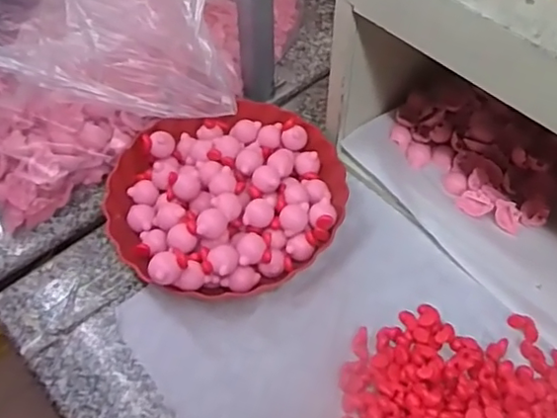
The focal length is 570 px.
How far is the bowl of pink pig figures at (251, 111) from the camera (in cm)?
60.6
